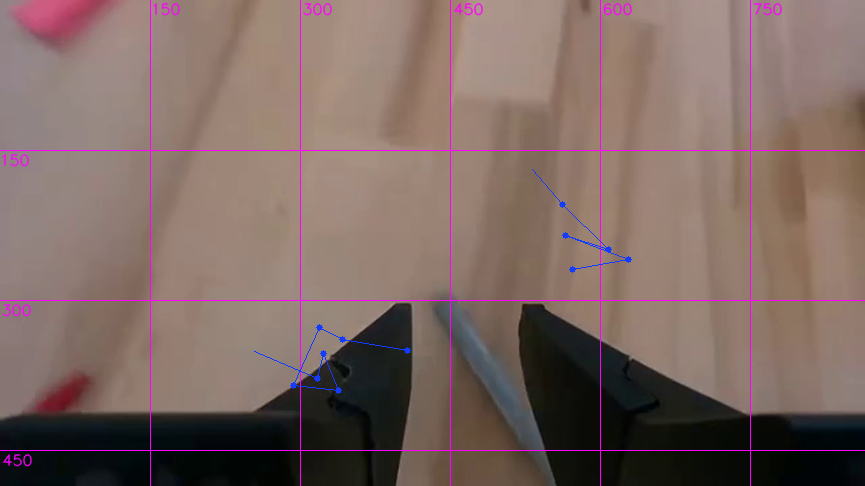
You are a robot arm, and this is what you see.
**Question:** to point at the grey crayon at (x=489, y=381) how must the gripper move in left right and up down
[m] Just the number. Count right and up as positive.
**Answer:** 0.009, -0.035

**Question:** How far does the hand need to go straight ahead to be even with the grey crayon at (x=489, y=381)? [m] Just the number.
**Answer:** 0.021

